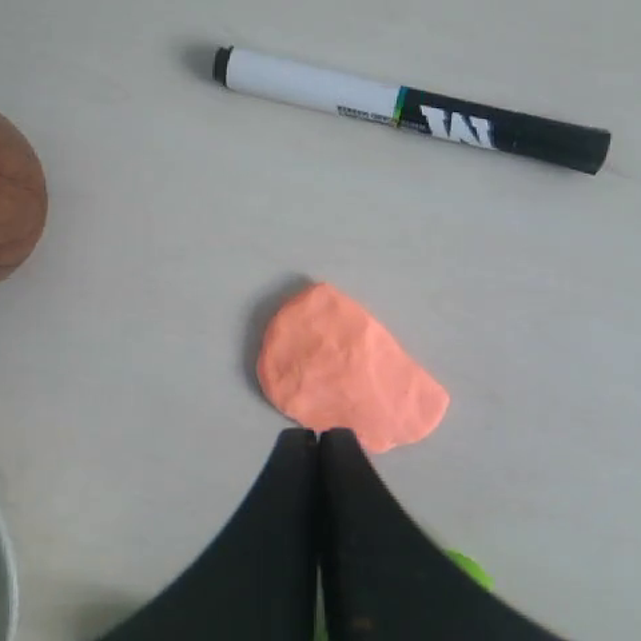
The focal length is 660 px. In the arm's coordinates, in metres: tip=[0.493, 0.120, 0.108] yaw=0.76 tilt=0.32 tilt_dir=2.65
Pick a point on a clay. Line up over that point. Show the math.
Clay: pixel (333, 370)
Spot straight below the gripper: (343, 371)
Offset right in the image ≈ -0.004 m
Offset up in the image ≈ 0.001 m
Image right, in the arm's axes = (cos(yaw), sin(yaw)) = (cos(0.76), sin(0.76)) = (0.725, 0.689)
Image up, in the arm's axes = (-sin(yaw), cos(yaw)) = (-0.689, 0.725)
Move = offset right × image right + offset up × image up = -0.004 × (0.725, 0.689) + 0.001 × (-0.689, 0.725) = (-0.004, -0.002) m
New position = tip + move = (0.493, 0.120) + (-0.004, -0.002) = (0.489, 0.118) m
Length of the move = √((-0.004)² + (-0.002)²) = 0.004 m
Already lined up (within 0.02 m)? 0.004 < 0.02, so yes
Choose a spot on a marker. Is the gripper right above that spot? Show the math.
Marker: pixel (576, 147)
Spot straight below the gripper: (343, 371)
Offset right in the image ≈ 0.080 m
Offset up in the image ≈ 0.083 m
Image right, in the arm's axes = (cos(yaw), sin(yaw)) = (cos(0.76), sin(0.76)) = (0.725, 0.689)
Image up, in the arm's axes = (-sin(yaw), cos(yaw)) = (-0.689, 0.725)
Move = offset right × image right + offset up × image up = 0.080 × (0.725, 0.689) + 0.083 × (-0.689, 0.725) = (0.001, 0.115) m
New position = tip + move = (0.493, 0.120) + (0.001, 0.115) = (0.494, 0.235) m
Length of the move = √(0.001² + 0.115²) = 0.115 m
Lined up (within 0.02 m)? 0.115 ≥ 0.02, so no
